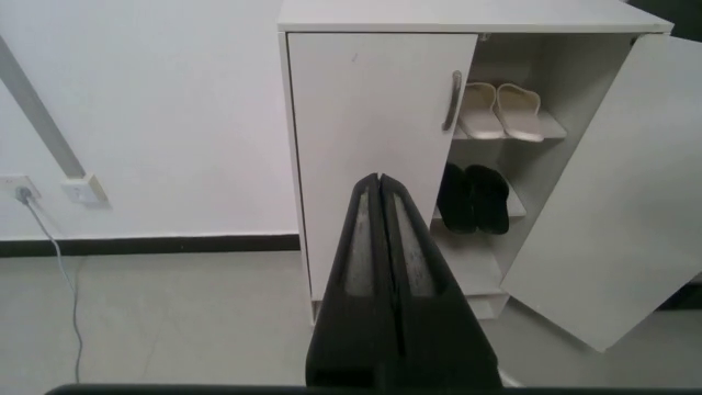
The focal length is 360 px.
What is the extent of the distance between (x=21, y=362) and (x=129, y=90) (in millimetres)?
702

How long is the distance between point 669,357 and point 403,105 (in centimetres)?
100.2

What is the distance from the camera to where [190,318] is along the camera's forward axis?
3.022 feet

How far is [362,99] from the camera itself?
0.470 meters

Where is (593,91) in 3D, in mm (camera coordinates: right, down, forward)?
(382, -172, 555)

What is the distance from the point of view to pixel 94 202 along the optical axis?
909 millimetres

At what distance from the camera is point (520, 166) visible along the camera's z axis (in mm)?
780

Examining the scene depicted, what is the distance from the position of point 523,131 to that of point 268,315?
0.731 m

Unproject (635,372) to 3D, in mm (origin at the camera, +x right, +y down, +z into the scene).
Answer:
(707, 420, 877)

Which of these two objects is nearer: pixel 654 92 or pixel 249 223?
pixel 654 92

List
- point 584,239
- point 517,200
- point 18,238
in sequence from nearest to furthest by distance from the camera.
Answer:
1. point 584,239
2. point 517,200
3. point 18,238

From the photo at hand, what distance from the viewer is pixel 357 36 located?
1.358 feet

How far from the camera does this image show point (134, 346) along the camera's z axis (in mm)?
873

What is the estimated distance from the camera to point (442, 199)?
75.7 cm

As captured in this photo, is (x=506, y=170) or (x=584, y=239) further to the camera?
(x=506, y=170)

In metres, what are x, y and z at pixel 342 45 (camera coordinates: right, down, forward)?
(-0.007, -0.183, 0.419)

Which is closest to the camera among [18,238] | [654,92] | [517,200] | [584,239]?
[654,92]

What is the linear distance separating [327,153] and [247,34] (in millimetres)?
315

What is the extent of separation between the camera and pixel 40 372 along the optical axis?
2.734 feet

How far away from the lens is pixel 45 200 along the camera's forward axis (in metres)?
0.900

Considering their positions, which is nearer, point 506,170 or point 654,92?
point 654,92

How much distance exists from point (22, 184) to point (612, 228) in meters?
1.265

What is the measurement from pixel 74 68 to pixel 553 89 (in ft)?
2.974
